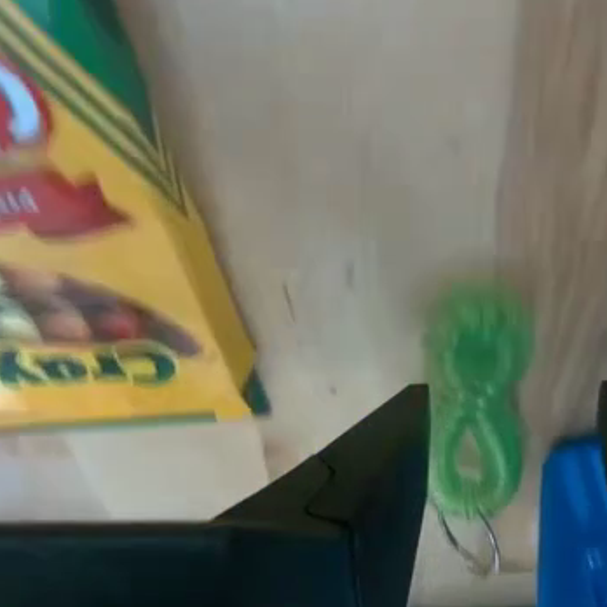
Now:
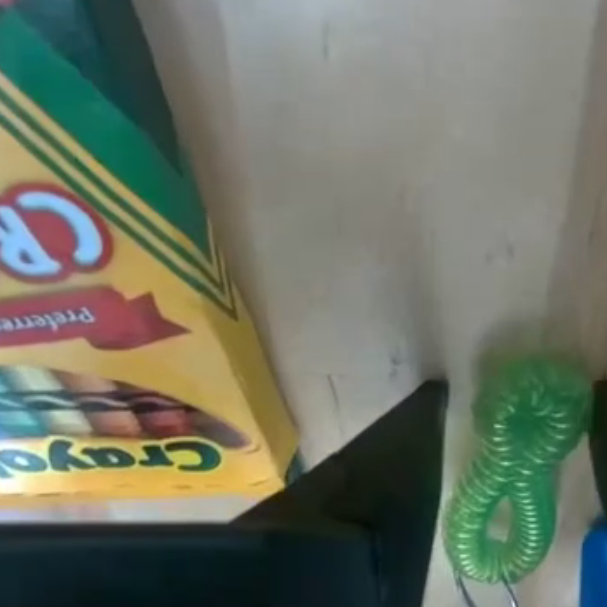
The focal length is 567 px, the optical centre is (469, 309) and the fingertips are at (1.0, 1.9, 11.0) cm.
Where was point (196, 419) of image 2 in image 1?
[148, 321]
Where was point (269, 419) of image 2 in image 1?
[225, 326]
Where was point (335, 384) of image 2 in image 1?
[291, 296]
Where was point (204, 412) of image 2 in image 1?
[156, 314]
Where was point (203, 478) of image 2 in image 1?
[159, 394]
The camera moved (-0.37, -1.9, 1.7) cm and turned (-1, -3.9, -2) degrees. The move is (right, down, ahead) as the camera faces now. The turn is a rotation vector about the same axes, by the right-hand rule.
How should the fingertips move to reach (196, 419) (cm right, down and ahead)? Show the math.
Match in image 1: (148, 321)
Lens distortion: small
With the camera's turn undone = (148, 321) rotated by (1, 3.9, 2) degrees = (197, 301)
Shift in y = 301 - 419 = -118 px
Pixels from centre = 301 - 309 = -8 px
Depth = (focal length * move down - pixels from centre * move ahead) / shift = (567 * (-1.9) - (-8) * 1.7) / (-118) = (-1077.3 - (-13.6)) / (-118) = -1063.7 / (-118) = 9.0 cm
Right of the camera = (x - centre x) * depth / focal length = (196 - 469) * 9.0 / 567 = -4.3 cm
Down from the camera = (y - centre y) * depth / focal length = (419 - 309) * 9.0 / 567 = 1.7 cm
Offset = (right, down, depth) - fingertips = (-4.3, 1.7, 9.0) - (1.0, 1.9, 11.0) = (-5.3, -0.2, -2.0) cm
Between the fingers? no
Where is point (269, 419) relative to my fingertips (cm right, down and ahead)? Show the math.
Match in image 1: (225, 326)
Lens distortion: small
With the camera's turn undone = (225, 326) rotated by (1, 3.9, 2) degrees = (269, 308)
Shift in y = 308 - 419 = -111 px
Pixels from centre = 308 - 309 = -1 px
Depth = (focal length * move down - pixels from centre * move ahead) / shift = (567 * (-1.9) - (-1) * 1.7) / (-111) = (-1077.3 - (-1.7)) / (-111) = -1075.6 / (-111) = 9.7 cm
Right of the camera = (x - centre x) * depth / focal length = (269 - 469) * 9.7 / 567 = -3.4 cm
Down from the camera = (y - centre y) * depth / focal length = (419 - 309) * 9.7 / 567 = 1.9 cm
Offset = (right, down, depth) - fingertips = (-3.4, 1.9, 9.7) - (1.0, 1.9, 11.0) = (-4.4, 0.0, -1.3) cm
Between the fingers? maybe
